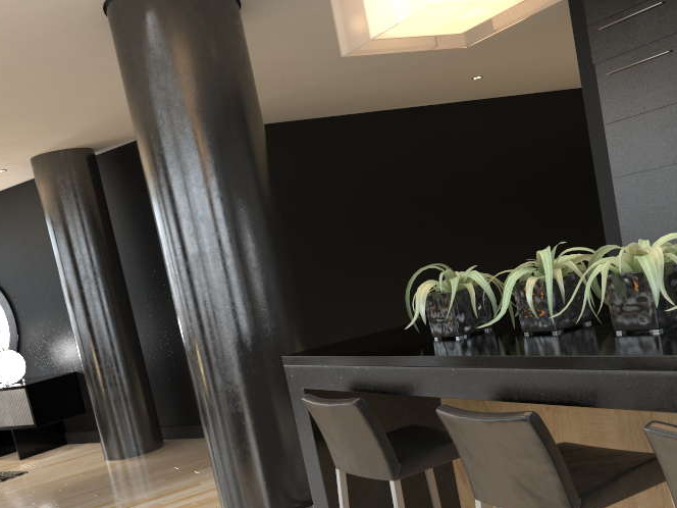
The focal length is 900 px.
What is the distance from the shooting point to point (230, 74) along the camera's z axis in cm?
447

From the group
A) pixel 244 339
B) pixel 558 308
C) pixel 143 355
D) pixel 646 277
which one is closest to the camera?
pixel 646 277

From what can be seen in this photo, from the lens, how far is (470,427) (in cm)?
218

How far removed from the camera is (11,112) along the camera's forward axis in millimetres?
6227

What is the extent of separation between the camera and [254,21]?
17.2 ft

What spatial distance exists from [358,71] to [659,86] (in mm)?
2490

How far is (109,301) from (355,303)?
2.43 m

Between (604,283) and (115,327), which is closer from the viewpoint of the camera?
(604,283)

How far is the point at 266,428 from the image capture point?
4.29m

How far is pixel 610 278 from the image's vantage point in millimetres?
2191

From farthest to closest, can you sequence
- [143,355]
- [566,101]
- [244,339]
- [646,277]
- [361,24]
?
[566,101], [143,355], [244,339], [361,24], [646,277]

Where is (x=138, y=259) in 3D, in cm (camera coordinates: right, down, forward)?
(-185, 6, 845)

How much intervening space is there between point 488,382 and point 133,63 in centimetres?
269

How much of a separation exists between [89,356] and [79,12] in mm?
4175

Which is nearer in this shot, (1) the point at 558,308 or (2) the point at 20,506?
(1) the point at 558,308

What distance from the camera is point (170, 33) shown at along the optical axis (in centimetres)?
428

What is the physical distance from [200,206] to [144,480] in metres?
3.33

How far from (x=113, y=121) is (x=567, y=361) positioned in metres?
5.81

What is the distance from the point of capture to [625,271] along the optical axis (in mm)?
2196

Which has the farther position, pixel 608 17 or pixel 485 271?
pixel 485 271

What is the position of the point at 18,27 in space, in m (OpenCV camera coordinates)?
(-1.51, -1.06, 4.50)

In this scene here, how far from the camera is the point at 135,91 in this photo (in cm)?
434

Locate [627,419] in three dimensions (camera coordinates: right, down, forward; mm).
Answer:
(877, 498, 2668)
